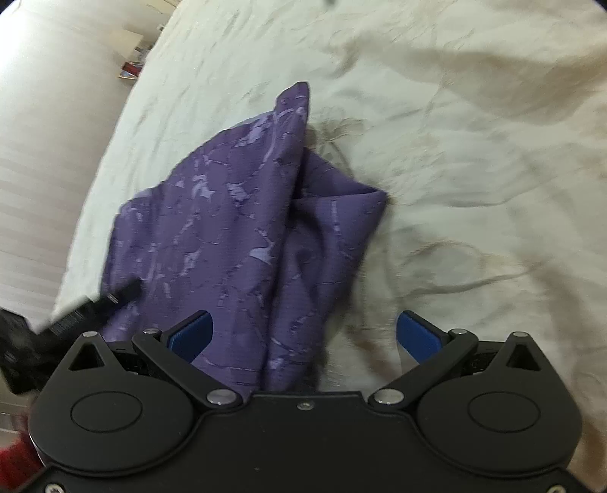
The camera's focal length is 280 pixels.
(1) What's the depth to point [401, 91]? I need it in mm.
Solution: 165 mm
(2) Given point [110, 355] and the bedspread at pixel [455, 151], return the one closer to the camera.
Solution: point [110, 355]
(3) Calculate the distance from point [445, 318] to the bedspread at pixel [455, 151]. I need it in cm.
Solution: 9 cm
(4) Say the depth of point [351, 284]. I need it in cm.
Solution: 16 cm
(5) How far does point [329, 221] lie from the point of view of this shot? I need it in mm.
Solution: 158 mm
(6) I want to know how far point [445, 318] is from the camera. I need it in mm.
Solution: 128 mm
